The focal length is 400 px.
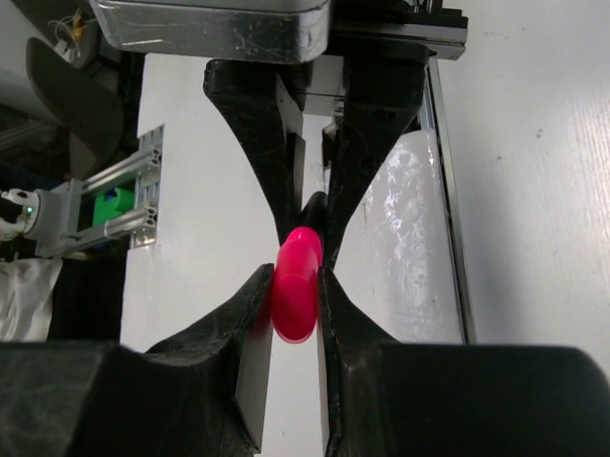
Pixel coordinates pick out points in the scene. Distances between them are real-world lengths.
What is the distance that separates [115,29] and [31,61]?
69.56 inches

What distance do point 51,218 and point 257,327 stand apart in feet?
3.00

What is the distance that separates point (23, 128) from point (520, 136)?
10.186 ft

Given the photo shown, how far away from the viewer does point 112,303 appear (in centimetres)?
87.5

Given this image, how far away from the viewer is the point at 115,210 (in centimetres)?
77.7

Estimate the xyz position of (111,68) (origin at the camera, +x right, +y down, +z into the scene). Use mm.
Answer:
(-1257, -1035, 2541)

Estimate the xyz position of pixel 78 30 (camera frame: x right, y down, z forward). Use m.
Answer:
(-1.259, -1.102, 2.179)

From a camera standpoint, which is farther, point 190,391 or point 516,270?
point 516,270

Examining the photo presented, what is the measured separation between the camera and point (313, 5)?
63 mm

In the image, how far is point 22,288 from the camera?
0.93 metres

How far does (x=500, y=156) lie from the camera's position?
384 mm

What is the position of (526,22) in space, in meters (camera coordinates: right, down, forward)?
(0.227, -0.211, 0.394)

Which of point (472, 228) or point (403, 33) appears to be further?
point (472, 228)

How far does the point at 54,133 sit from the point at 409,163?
9.687ft

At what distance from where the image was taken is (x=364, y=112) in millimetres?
118

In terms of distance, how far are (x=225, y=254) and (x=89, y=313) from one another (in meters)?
0.52

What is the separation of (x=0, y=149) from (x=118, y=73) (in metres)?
0.89

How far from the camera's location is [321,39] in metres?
0.07

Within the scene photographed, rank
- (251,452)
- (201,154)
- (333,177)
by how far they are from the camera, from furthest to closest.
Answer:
1. (201,154)
2. (333,177)
3. (251,452)

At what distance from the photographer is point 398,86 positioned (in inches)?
4.42

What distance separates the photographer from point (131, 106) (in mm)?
2018

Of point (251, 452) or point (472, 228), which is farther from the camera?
point (472, 228)

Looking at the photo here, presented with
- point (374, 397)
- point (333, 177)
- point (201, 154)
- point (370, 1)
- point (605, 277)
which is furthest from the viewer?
point (201, 154)
